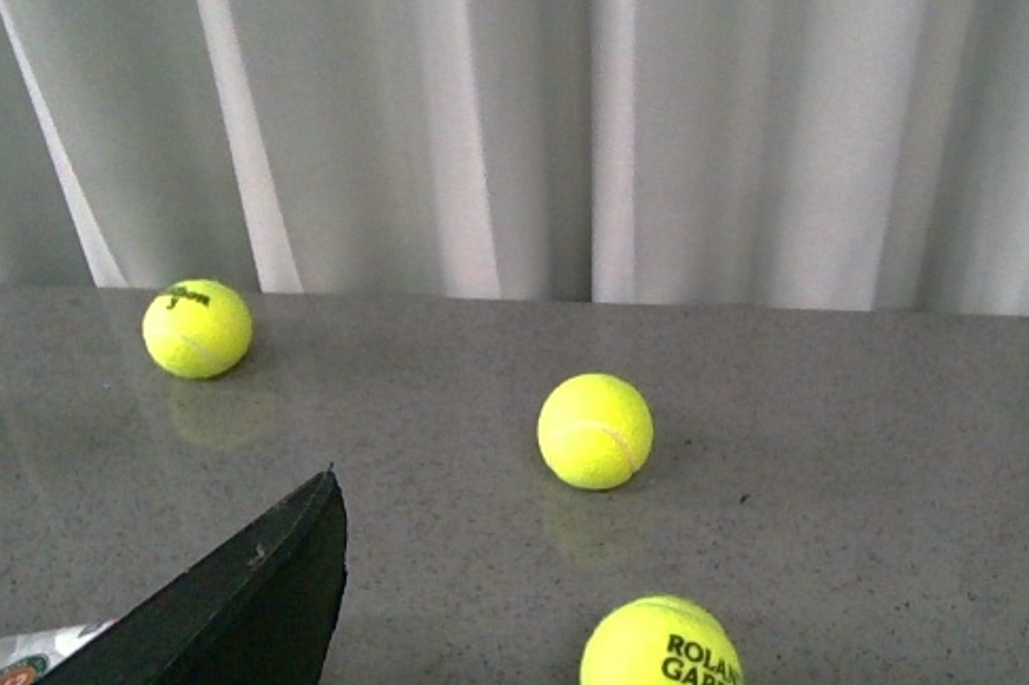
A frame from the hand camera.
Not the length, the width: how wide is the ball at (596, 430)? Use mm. 66 mm, roughly.
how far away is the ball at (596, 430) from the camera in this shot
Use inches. Roughly 18.6 in.
